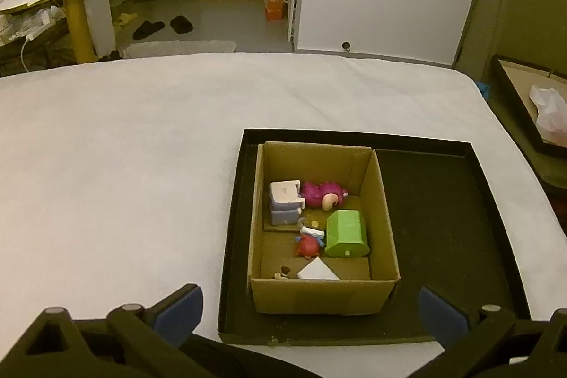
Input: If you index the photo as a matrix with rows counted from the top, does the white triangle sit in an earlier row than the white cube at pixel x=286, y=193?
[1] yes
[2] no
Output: 2
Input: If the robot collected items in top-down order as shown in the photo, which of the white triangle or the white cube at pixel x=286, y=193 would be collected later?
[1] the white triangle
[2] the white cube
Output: 1
